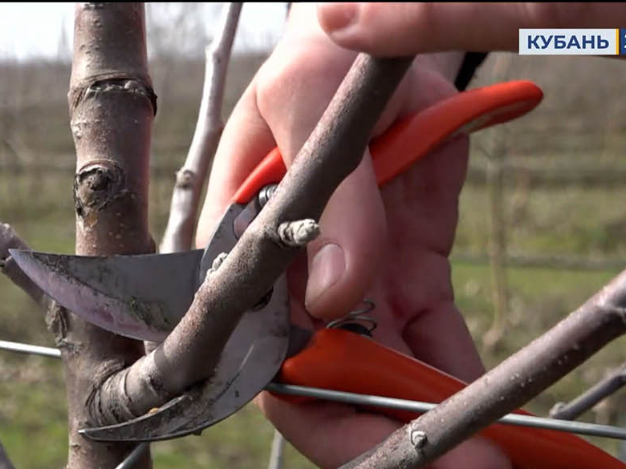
The photo places the pruning shears at a depth of forty-six centimetres.
The distance from the camera to the metal blade at (225,383) is forty-three centimetres.
